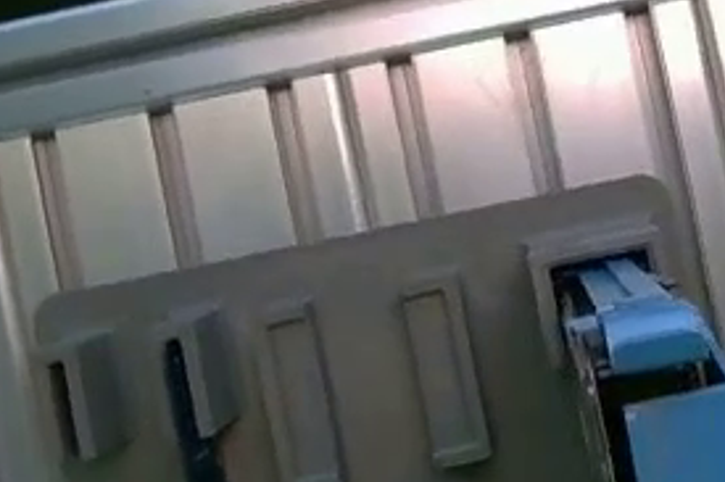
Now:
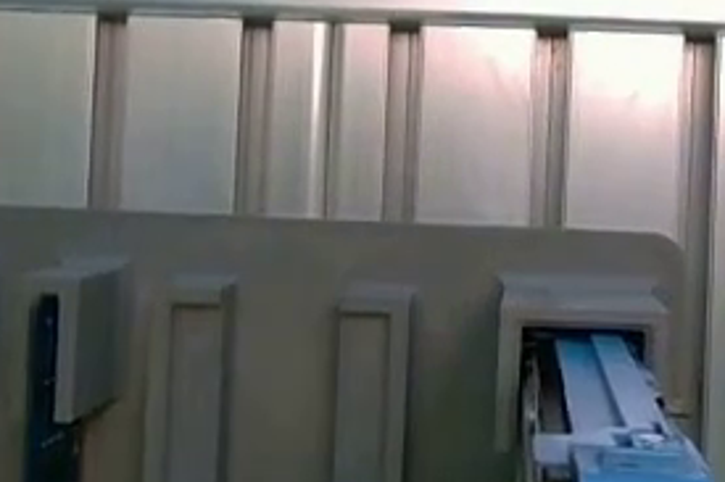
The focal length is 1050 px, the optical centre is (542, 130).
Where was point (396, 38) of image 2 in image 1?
[393, 70]
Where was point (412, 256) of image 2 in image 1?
[449, 241]
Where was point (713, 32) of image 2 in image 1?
[646, 3]
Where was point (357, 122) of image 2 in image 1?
[378, 145]
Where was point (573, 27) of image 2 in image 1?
[532, 27]
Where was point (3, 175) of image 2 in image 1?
[104, 257]
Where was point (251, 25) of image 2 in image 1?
[273, 89]
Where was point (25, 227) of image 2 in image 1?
[133, 295]
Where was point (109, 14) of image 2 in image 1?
[156, 109]
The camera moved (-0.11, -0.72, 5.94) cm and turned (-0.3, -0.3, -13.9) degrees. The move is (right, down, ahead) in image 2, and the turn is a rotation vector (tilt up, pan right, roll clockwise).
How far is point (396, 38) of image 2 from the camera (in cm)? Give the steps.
Match in image 1: (393, 70)
Lens distortion: small
With the camera's turn undone = (393, 70) rotated by (0.3, 0.3, 13.9) degrees = (418, 31)
Shift in x = 418 - 396 = 22 px
Pixels from centre = 418 - 542 = -124 px
Depth = (focal length * move right - pixels from centre * move ahead) / shift = (1050 * (-0.11) - (-124) * 5.94) / 22 = (-115.5 - (-736.56)) / 22 = 621.06 / 22 = 28.2 cm
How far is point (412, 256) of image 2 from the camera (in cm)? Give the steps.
Match in image 1: (449, 241)
Lens distortion: small
With the camera's turn undone = (449, 241) rotated by (0.3, 0.3, 13.9) degrees = (431, 211)
Shift in y = 211 - 256 = -45 px
Pixels from centre = 211 - 130 = 81 px
Depth = (focal length * move down - pixels from centre * move ahead) / shift = (1050 * (-0.72) - 81 * 5.94) / (-45) = (-756 - 481.14) / (-45) = -1237.14 / (-45) = 27.5 cm
